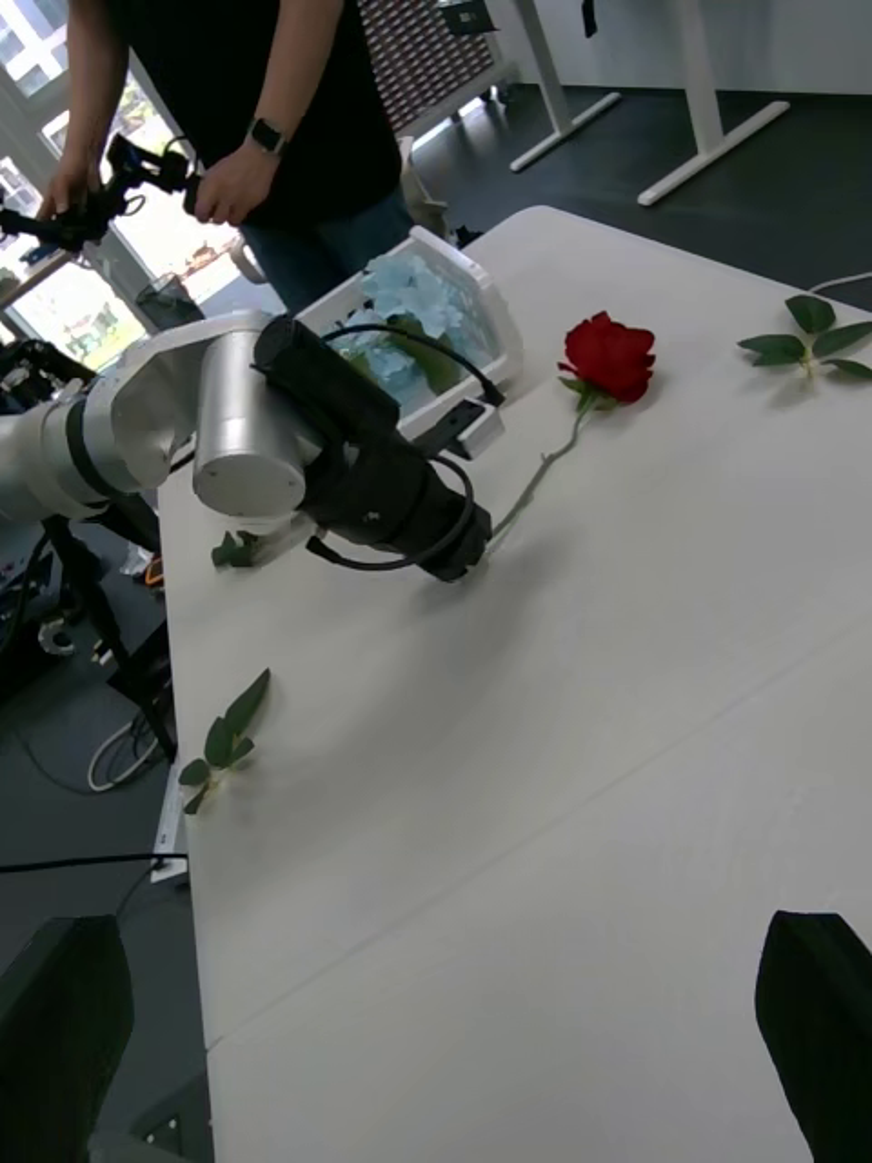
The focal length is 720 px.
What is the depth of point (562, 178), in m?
3.057
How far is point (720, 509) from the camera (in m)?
0.546
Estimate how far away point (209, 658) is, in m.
0.739
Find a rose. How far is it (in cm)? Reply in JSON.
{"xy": [607, 357], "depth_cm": 67.0}
